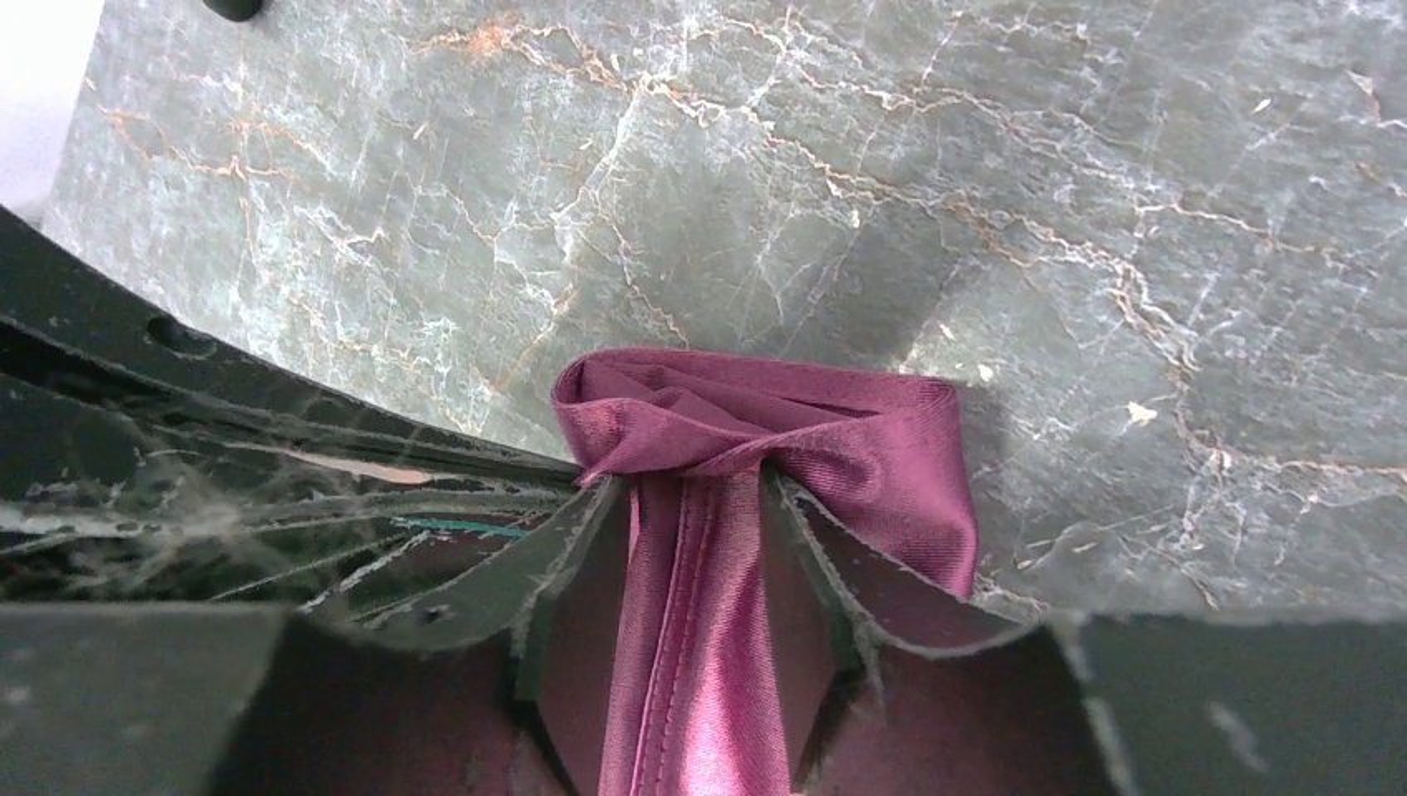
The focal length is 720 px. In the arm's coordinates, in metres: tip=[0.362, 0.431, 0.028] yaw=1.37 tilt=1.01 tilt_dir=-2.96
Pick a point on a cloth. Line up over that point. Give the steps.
Cloth: at (676, 418)
Where the gripper would land: (692, 481)
Error right in the image ≈ 0.003 m
Error up in the image ≈ 0.013 m
Image right, in the arm's axes = (cos(yaw), sin(yaw)) = (cos(1.37), sin(1.37)) = (0.199, 0.980)
Image up, in the arm's axes = (-sin(yaw), cos(yaw)) = (-0.980, 0.199)
Move = error right × image right + error up × image up = 0.003 × (0.199, 0.980) + 0.013 × (-0.980, 0.199) = (-0.012, 0.006) m
Target = tip + move = (0.362, 0.431) + (-0.012, 0.006) = (0.350, 0.437) m
Distance to move = √((-0.012)² + 0.006²) = 0.013 m
Lined up to begin with (within 0.02 m)? 0.013 < 0.02, so yes
